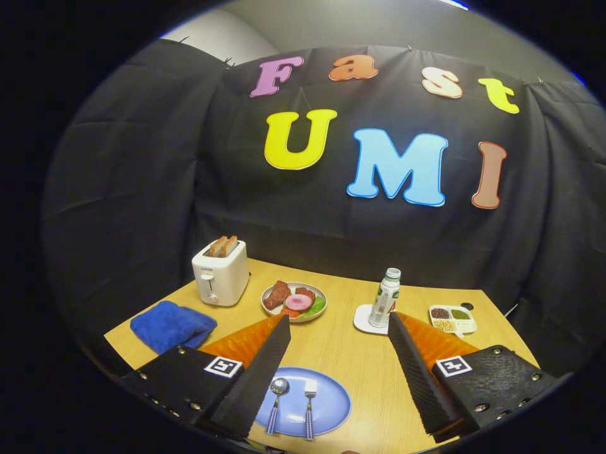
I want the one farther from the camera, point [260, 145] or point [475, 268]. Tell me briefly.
Between point [475, 268] and point [260, 145], the one that lies farther from the camera is point [260, 145].

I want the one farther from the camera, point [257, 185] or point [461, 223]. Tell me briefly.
Between point [461, 223] and point [257, 185], the one that lies farther from the camera is point [257, 185].

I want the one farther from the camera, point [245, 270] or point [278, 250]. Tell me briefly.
Between point [278, 250] and point [245, 270], the one that lies farther from the camera is point [278, 250].

